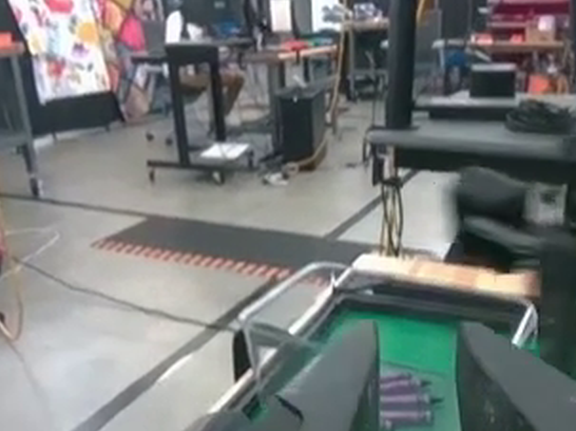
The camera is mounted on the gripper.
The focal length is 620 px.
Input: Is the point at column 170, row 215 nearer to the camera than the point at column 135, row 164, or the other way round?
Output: the point at column 170, row 215
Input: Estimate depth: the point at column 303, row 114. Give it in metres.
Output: 4.43 m
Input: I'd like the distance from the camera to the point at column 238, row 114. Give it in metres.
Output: 5.40 m
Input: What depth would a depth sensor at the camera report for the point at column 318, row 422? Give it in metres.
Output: 0.07 m
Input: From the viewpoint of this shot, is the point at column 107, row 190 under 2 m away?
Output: nope
